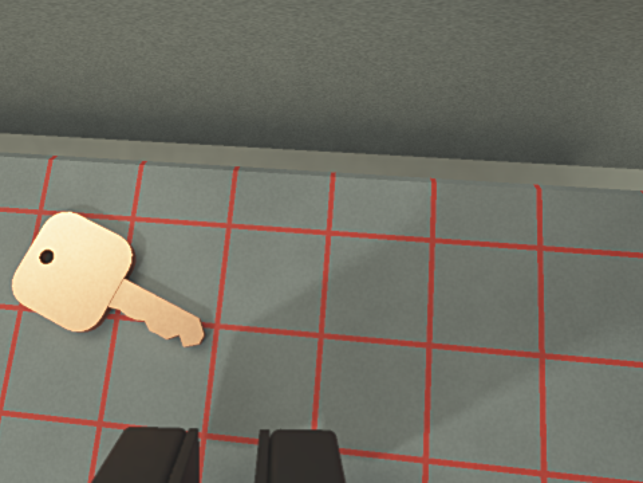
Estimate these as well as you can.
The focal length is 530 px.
Q: What depth does the camera see the key at (93, 282) at?
A: 12.5 centimetres.
Q: Measure the straight-line distance from the key at (93, 282) to the spot at (304, 267).
A: 5.2 centimetres.
Q: What distance is the spot at (26, 250) from the camera at?
A: 13.0 centimetres.
Q: Which sits in front relative to the camera, the spot at (275, 150) or the spot at (640, 196)?
A: The spot at (640, 196).
Q: Estimate the camera's range to the spot at (304, 267).
A: 12.9 centimetres.
Q: Is the spot at (419, 73) in front of the spot at (300, 271), as seen from the camera? (Y/N)
A: N.
